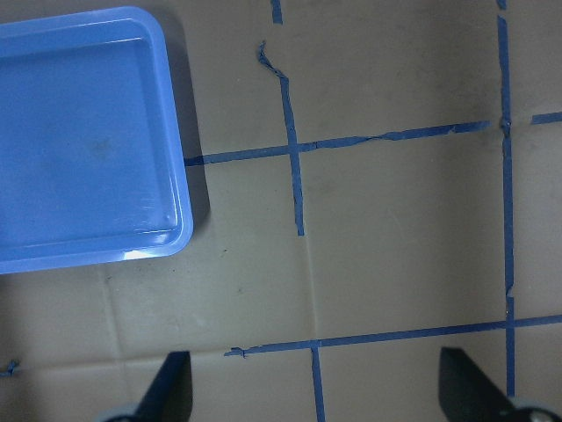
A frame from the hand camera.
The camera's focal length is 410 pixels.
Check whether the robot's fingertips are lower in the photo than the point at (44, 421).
no
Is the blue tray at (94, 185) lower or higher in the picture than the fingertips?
higher
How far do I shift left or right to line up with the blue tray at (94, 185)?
23.2 cm to the left
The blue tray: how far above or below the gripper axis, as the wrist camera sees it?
5.9 cm up
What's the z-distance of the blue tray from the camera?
47.1 cm
